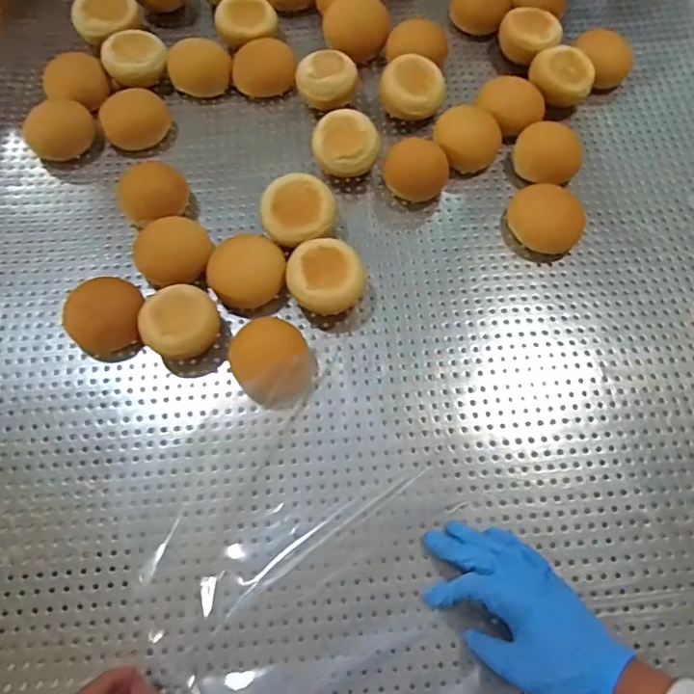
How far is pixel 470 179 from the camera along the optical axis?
0.671m

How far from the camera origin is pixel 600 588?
0.488 metres

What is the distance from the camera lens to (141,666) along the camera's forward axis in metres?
0.466

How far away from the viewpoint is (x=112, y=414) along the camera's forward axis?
55.9 centimetres

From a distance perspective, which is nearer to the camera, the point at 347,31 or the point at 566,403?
the point at 566,403

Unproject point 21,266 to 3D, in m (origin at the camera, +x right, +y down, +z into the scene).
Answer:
(-0.370, -0.092, 0.625)

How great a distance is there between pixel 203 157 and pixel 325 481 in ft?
1.425

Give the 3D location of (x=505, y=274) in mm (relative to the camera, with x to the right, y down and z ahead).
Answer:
(179, -82, 619)

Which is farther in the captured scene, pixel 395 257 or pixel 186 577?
pixel 395 257

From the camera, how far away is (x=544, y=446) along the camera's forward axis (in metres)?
0.543

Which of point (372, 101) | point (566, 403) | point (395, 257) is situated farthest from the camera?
point (372, 101)

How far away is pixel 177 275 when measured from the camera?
0.608 metres

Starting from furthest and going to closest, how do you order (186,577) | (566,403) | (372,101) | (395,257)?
(372,101) → (395,257) → (566,403) → (186,577)

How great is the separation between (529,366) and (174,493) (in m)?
0.382

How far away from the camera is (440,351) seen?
57.9 centimetres

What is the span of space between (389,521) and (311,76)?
1.746 ft

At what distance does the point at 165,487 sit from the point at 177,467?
0.071ft

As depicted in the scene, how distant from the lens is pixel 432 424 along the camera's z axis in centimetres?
54.7

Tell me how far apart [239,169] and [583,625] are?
0.602m

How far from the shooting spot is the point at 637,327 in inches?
23.47

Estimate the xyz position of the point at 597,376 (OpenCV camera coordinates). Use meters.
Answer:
(0.261, 0.031, 0.572)

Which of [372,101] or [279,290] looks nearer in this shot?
[279,290]

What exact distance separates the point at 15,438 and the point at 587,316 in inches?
23.99
